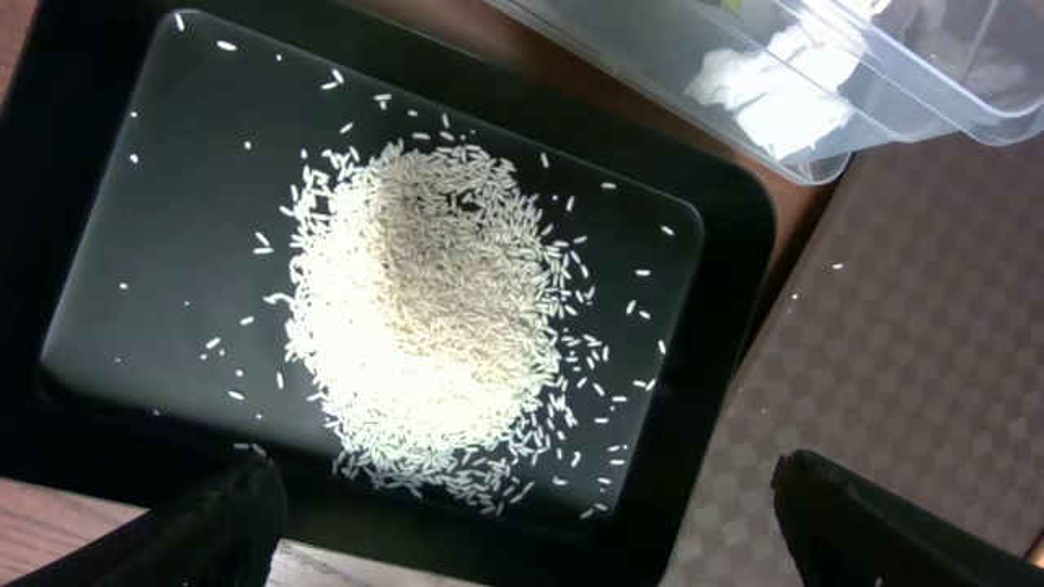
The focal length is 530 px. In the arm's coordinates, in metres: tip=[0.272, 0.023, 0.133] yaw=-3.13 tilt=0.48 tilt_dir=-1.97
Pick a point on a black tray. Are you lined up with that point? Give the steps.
Black tray: at (121, 455)
Where the gripper would land: (459, 365)
Offset right in the picture ≈ -0.130 m
Offset up in the picture ≈ -0.031 m
Picture right, in the arm's axes = (cos(yaw), sin(yaw)) = (cos(-3.13), sin(-3.13)) = (-1.000, -0.012)
Picture up, in the arm's axes = (-sin(yaw), cos(yaw)) = (0.012, -1.000)
Move = offset right × picture right + offset up × picture up = -0.130 × (-1.000, -0.012) + (-0.031) × (0.012, -1.000) = (0.130, 0.033) m
Goal = tip + move = (0.272, 0.023) + (0.130, 0.033) = (0.402, 0.056) m
Distance to move = √(0.130² + 0.033²) = 0.134 m
Lined up (within 0.02 m)? 0.134 ≥ 0.02, so no
